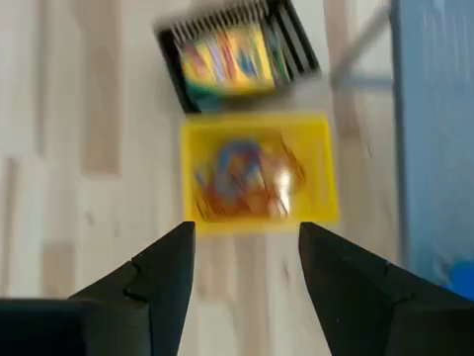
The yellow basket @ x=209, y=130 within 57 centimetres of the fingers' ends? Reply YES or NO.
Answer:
YES
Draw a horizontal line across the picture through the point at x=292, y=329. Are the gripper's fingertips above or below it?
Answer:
above
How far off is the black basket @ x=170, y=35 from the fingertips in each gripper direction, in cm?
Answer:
6.6 centimetres to the left; 8.2 centimetres up; 30.0 centimetres forward
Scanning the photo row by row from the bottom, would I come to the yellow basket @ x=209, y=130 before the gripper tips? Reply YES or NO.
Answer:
NO
